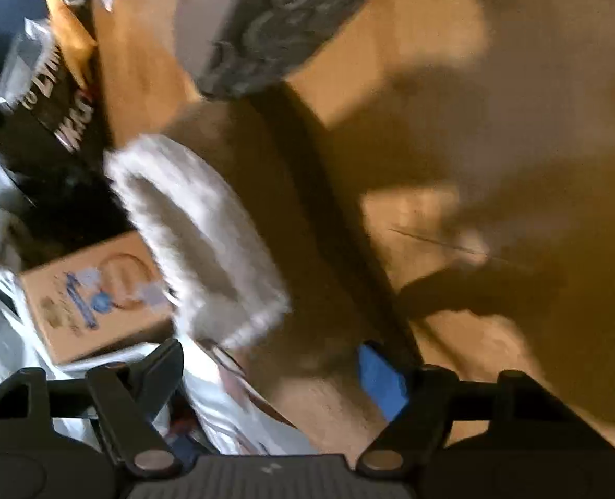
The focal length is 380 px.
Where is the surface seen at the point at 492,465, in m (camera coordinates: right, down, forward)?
(0.030, 0.033, 0.050)

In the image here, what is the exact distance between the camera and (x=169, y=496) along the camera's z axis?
44 mm

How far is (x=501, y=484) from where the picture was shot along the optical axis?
0.045m

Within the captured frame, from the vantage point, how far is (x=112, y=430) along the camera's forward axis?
59 millimetres

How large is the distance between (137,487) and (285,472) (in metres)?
0.022

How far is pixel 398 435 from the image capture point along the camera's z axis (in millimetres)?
64

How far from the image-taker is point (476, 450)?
2.19 inches

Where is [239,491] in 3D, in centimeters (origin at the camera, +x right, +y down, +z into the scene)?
(-0.9, 3.4, 4.6)

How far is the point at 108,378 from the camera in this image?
84 millimetres

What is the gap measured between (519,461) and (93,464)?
6.7 centimetres

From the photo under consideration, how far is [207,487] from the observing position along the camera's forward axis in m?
0.047

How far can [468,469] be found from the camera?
0.050m

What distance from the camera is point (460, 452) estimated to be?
5.6cm

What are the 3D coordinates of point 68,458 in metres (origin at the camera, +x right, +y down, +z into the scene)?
(-0.036, 0.033, 0.046)
